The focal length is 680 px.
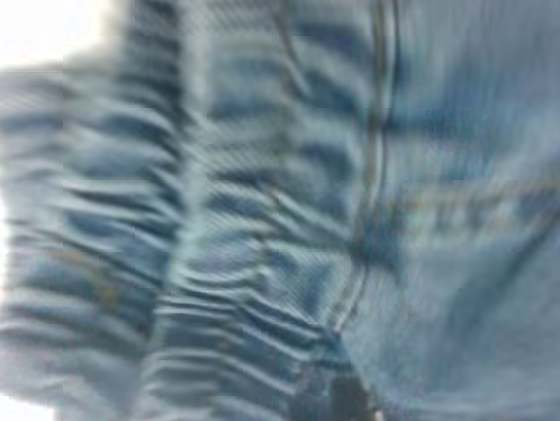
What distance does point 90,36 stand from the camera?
0.630 ft

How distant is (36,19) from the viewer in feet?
0.630

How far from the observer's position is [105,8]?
0.189 metres

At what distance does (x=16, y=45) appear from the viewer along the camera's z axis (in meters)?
0.194

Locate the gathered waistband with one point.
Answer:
[177,222]
